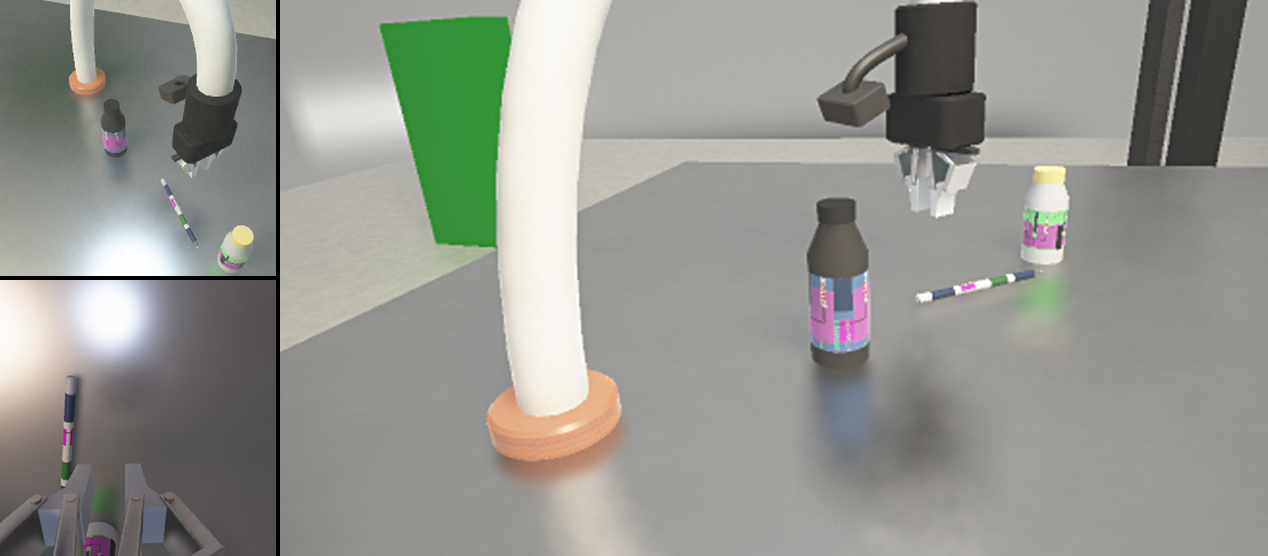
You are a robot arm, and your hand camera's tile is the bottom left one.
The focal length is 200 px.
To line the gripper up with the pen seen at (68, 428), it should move 4.1 centimeters left and 0.4 centimeters up.
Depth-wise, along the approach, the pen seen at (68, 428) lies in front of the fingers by 6.7 centimeters.
